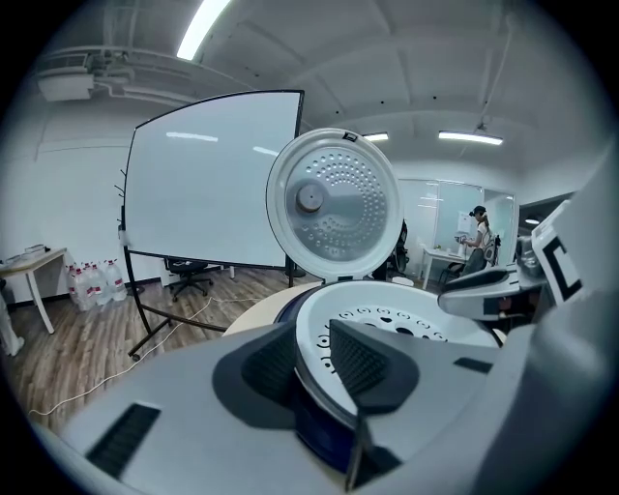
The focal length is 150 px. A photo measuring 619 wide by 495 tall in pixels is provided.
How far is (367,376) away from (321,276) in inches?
6.56

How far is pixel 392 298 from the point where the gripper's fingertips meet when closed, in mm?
141

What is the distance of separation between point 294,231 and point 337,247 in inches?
3.11

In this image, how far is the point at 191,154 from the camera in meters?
0.52

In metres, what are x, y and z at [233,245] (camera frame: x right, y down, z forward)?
(-0.353, -0.022, 0.631)

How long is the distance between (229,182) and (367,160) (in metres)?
0.59

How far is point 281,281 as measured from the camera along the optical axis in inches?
96.15

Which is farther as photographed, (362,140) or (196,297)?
(196,297)

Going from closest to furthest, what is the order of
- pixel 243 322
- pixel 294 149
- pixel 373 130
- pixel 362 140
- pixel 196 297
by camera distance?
pixel 294 149 < pixel 362 140 < pixel 243 322 < pixel 196 297 < pixel 373 130

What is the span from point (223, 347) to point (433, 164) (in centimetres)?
447.4

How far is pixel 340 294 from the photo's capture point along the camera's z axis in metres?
0.18

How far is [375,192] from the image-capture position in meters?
0.26

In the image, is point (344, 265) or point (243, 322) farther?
point (243, 322)

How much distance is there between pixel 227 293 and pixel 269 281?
719mm

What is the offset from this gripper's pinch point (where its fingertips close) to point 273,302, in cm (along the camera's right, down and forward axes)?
(-15.0, 15.0, 42.9)

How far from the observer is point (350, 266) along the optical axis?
25.4 centimetres

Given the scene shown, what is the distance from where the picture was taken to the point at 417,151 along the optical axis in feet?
8.99

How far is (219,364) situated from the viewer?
52 millimetres

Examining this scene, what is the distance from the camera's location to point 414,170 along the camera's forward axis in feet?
9.49

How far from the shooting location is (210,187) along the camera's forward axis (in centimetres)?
56.7

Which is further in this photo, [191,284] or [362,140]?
[191,284]

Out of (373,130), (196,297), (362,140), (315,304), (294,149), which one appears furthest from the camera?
(373,130)

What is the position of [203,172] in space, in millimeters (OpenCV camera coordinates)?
(-500, -365, 550)

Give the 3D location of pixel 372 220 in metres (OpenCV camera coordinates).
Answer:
(0.121, -0.055, 0.263)

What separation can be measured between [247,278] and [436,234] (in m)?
4.17

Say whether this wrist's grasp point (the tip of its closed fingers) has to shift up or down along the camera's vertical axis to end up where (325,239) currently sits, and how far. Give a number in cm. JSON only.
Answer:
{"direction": "up", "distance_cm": 7.1}

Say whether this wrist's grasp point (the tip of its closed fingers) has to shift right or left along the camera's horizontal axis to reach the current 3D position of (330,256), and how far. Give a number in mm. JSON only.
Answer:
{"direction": "right", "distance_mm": 27}
